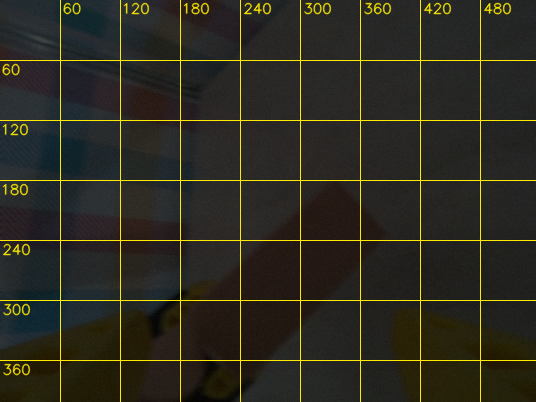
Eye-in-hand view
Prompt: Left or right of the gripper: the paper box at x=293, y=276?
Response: right

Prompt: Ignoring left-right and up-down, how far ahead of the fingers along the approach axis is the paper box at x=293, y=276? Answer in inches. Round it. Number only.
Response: 2

